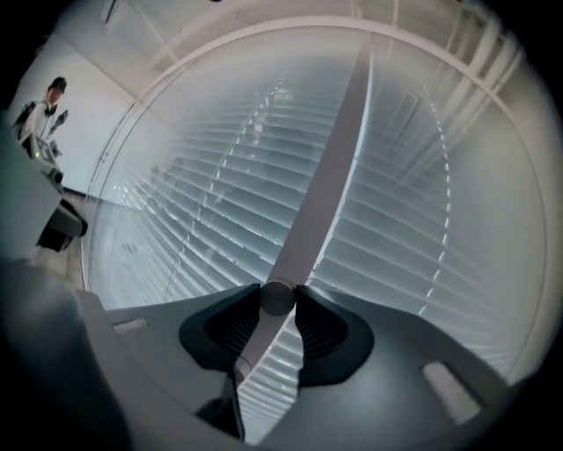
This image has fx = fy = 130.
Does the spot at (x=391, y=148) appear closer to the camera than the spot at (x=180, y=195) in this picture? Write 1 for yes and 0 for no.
1
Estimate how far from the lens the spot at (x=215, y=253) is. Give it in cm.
17.6
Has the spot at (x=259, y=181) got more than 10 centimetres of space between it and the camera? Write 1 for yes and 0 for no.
1
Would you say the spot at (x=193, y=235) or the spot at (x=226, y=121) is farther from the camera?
spot at (x=226, y=121)
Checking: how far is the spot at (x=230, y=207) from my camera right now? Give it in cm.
18.4
